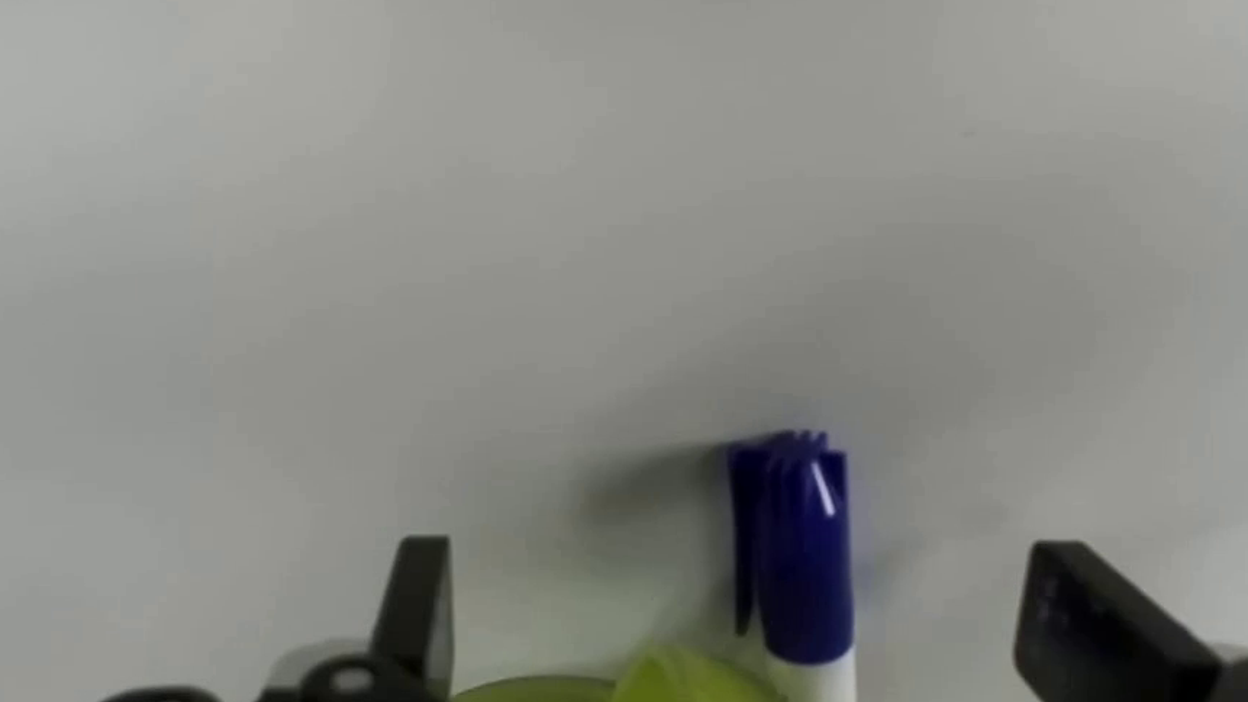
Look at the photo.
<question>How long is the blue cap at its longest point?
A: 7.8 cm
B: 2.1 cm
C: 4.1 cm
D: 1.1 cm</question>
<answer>C: 4.1 cm</answer>
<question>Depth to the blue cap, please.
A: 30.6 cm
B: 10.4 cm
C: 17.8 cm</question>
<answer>C: 17.8 cm</answer>
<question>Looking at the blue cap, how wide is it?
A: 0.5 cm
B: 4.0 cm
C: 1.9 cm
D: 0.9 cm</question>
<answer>C: 1.9 cm</answer>
